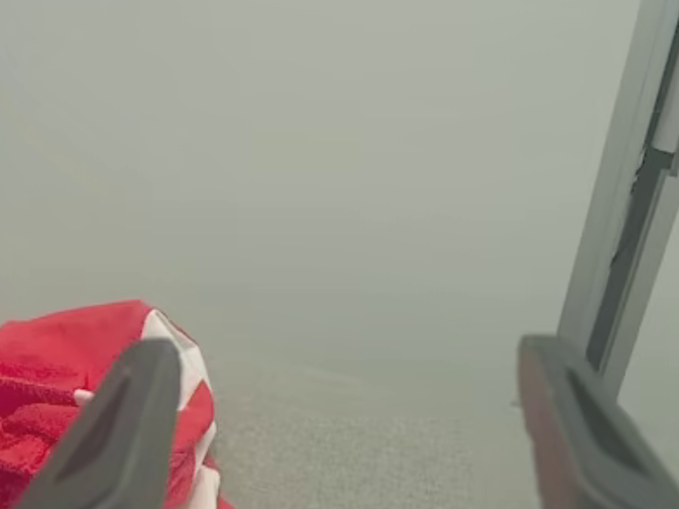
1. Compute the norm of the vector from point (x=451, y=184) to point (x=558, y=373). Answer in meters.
0.685 m
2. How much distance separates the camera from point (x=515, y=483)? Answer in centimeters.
41.4 cm.
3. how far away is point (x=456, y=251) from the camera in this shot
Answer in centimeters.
I'd estimate 79.2 cm.
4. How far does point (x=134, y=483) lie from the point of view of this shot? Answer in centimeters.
Around 8.0 cm.
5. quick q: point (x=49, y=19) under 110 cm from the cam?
yep
